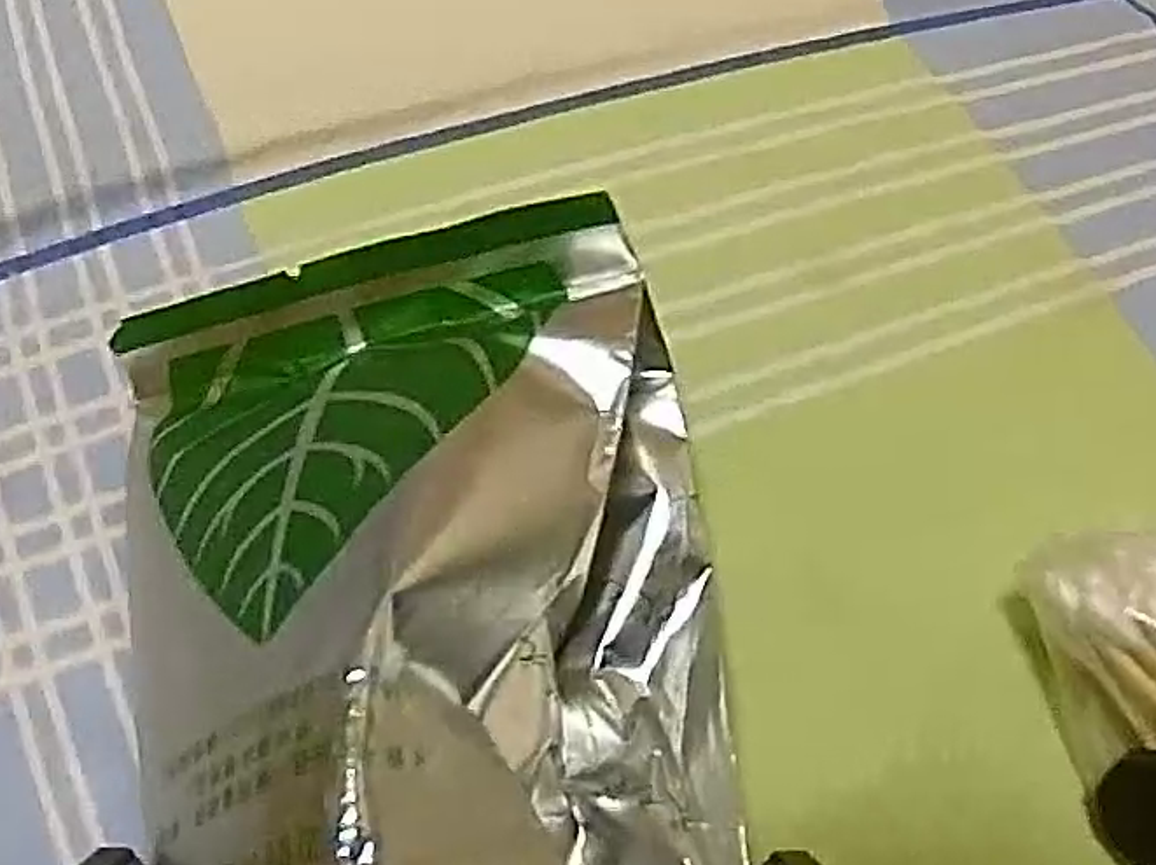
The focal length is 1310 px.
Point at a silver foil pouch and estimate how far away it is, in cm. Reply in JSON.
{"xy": [427, 659], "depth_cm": 13.3}
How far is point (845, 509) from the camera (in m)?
0.20
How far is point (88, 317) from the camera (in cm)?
21.1
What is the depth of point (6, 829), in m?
0.17
